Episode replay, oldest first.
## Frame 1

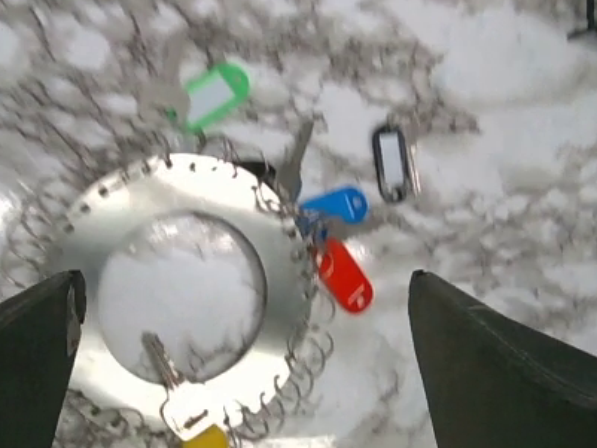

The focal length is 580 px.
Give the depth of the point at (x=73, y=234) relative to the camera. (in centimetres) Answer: 26.3 cm.
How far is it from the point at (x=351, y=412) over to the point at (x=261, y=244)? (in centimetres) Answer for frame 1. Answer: 11.1 cm.
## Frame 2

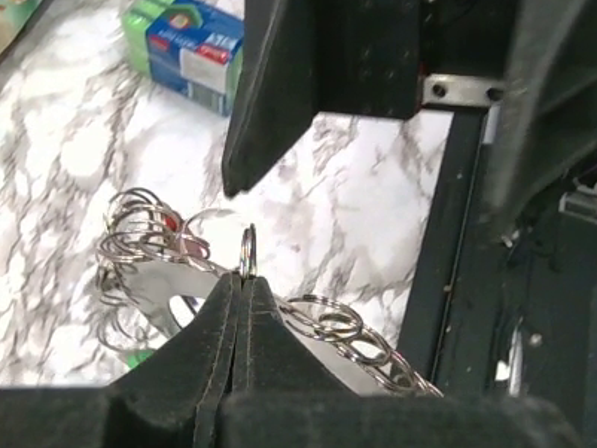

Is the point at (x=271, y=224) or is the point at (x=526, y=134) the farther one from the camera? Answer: The point at (x=271, y=224).
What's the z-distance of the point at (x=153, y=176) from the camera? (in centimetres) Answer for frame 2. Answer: 55.2 cm.
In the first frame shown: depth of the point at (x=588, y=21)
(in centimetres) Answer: 43.5 cm.
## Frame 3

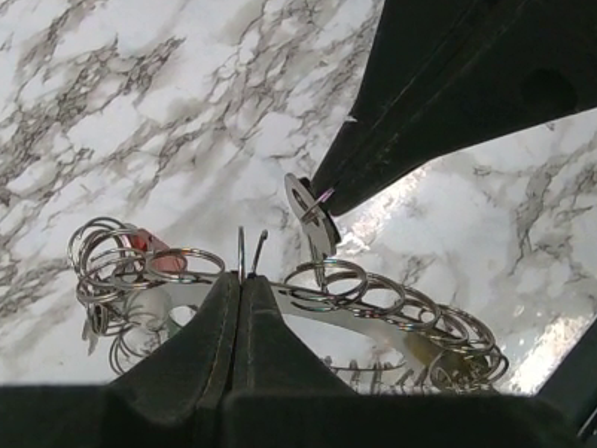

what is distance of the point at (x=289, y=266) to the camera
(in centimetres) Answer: 41.5 cm.
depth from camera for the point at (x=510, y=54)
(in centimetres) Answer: 8.6 cm.
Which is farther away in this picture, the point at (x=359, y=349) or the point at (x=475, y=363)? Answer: The point at (x=359, y=349).
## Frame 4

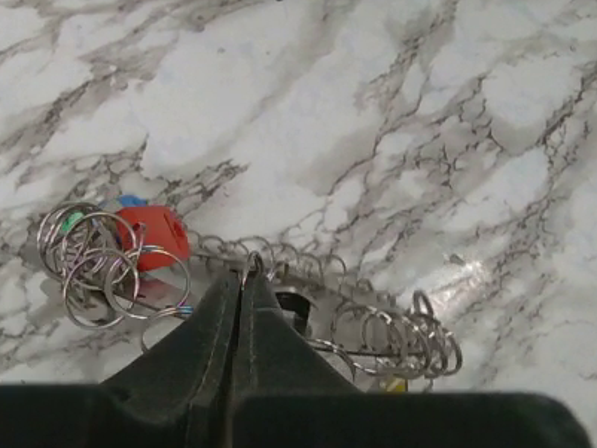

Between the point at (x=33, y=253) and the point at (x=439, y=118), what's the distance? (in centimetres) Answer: 22.9 cm.
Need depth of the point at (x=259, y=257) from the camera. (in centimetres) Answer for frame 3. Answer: 41.4 cm.
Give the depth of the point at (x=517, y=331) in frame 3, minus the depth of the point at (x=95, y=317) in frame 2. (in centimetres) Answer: -8.4 cm.
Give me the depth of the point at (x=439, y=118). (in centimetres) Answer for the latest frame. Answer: 33.1 cm.
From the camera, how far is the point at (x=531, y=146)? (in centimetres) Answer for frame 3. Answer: 45.0 cm.
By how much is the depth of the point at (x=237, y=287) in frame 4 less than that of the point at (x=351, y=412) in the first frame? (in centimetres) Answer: 20.1 cm.
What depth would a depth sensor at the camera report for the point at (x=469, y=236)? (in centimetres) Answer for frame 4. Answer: 30.1 cm.
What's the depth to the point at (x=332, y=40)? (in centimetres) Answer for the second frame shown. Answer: 22.3 cm.
